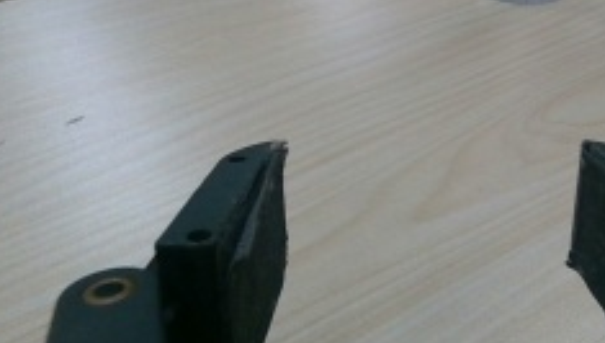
1. the depth at the spot at pixel <24, 287>? In centimetres, please. Tell me briefly.
The z-distance from the camera to the spot at pixel <24, 287> is 20.6 cm.
2. the depth at the spot at pixel <150, 45>? In centimetres, please. Tell me briefly.
The z-distance from the camera to the spot at pixel <150, 45> is 35.1 cm.
3. the depth at the spot at pixel <117, 29>? In centimetres, please. Tell me briefly.
The z-distance from the camera to the spot at pixel <117, 29> is 37.6 cm.
4. the depth at the spot at pixel <317, 119>? In centimetres, please. Tell me briefly.
The z-distance from the camera to the spot at pixel <317, 119> is 26.4 cm.
5. the depth at the spot at pixel <124, 9>? In centimetres, please. Tell me briefly.
The z-distance from the camera to the spot at pixel <124, 9> is 40.5 cm.
6. the depth at the spot at pixel <575, 318>? In centimetres, please. Tell me briefly.
The z-distance from the camera to the spot at pixel <575, 318> is 16.1 cm.
